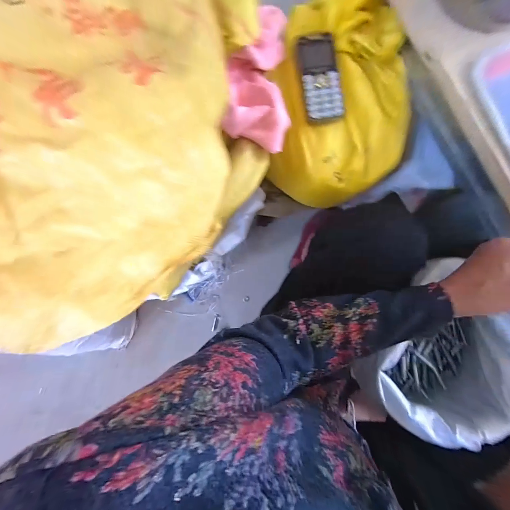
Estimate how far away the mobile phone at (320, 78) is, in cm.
36.4
